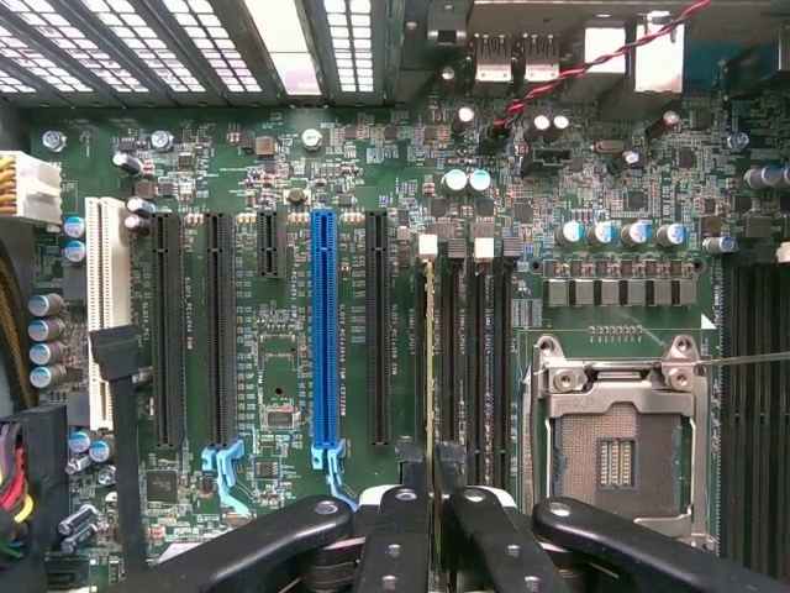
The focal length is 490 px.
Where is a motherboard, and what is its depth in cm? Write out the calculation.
Position in the image: (349, 287)
Edge pixels: (63, 348), (721, 319)
Apparent span = √((721 - 63)² + (348 - 319)²) = 659 px
Real span ≈ 26.3 cm
Distance = focal length × real span / apparent span = 490 × 26.3 / 659 = 19.6 cm
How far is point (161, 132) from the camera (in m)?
0.187
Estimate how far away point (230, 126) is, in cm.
18.9
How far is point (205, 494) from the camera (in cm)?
19.2
